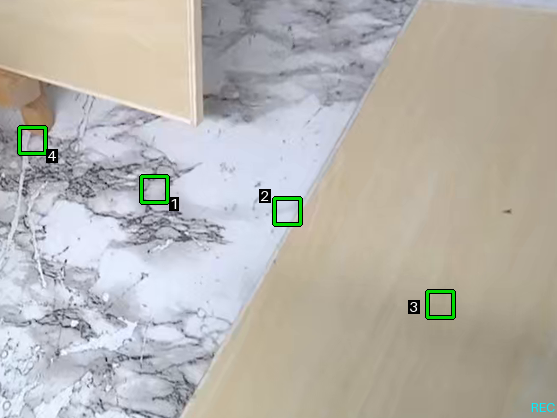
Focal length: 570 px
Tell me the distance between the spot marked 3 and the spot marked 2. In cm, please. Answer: 9.3 centimetres
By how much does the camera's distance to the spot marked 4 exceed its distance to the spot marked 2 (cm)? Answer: 6.9 centimetres
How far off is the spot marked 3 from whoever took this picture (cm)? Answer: 29.9 centimetres
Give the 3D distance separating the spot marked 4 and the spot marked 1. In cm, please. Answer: 12.2 centimetres
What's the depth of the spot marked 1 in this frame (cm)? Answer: 36.9 centimetres
